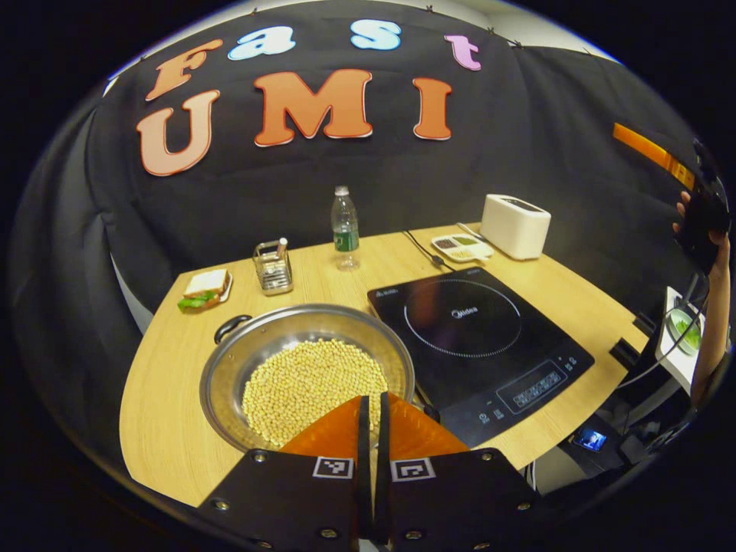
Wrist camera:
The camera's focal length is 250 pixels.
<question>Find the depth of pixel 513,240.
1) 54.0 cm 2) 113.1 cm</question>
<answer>1</answer>
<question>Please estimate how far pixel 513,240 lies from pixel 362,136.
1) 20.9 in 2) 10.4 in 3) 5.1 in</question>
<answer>1</answer>
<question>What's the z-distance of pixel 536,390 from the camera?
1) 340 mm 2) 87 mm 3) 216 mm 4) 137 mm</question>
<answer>3</answer>
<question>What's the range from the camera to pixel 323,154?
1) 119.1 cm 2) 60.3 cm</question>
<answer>2</answer>
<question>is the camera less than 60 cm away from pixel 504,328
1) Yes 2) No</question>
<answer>1</answer>
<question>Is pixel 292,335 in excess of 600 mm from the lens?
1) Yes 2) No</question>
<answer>2</answer>
